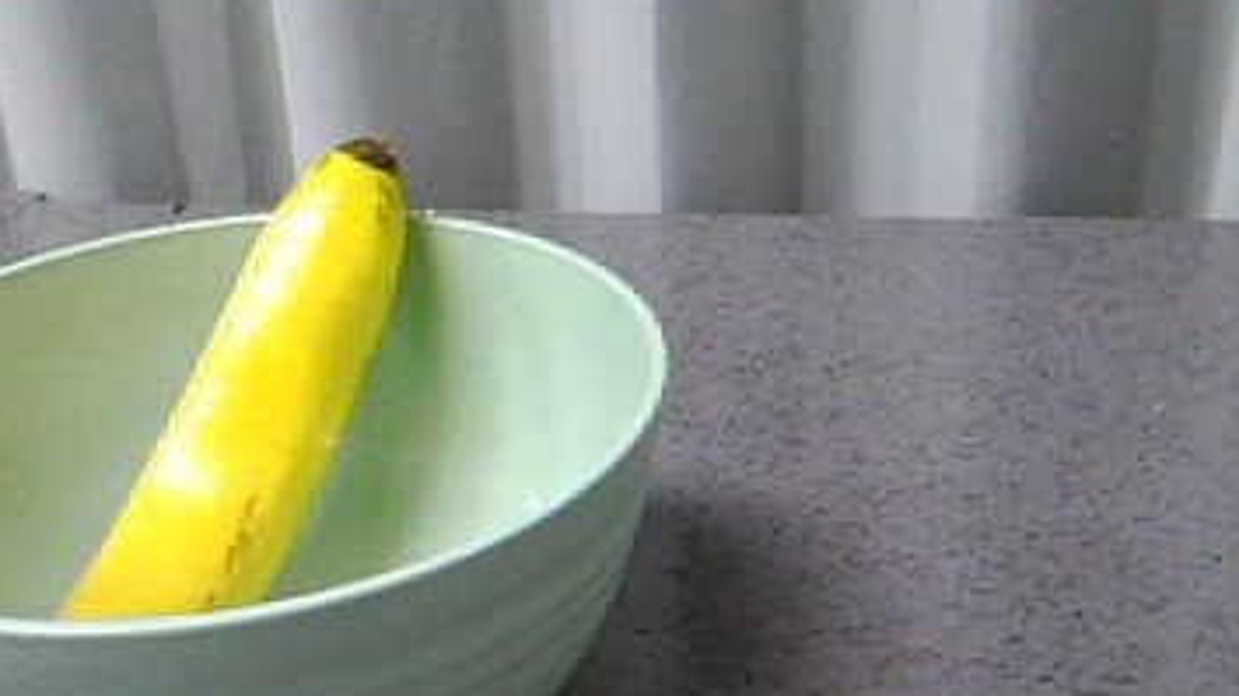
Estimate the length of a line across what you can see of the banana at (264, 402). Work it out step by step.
Real size: about 4.1 cm
Endpoints: (196, 367), (342, 442)
Size in the image = sqrt((342 - 196)^2 + (442 - 367)^2) = 164 px
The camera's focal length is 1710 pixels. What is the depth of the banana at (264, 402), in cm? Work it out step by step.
Distance = focal length * real size / size in the image = 1710 * 4.1 / 164 = 42.7 cm
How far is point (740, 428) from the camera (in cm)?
54.7
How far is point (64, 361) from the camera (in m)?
0.452
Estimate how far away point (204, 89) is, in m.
0.773
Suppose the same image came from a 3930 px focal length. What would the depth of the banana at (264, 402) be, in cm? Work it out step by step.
Distance = focal length * real size / size in the image = 3930 * 4.1 / 164 = 98.2 cm
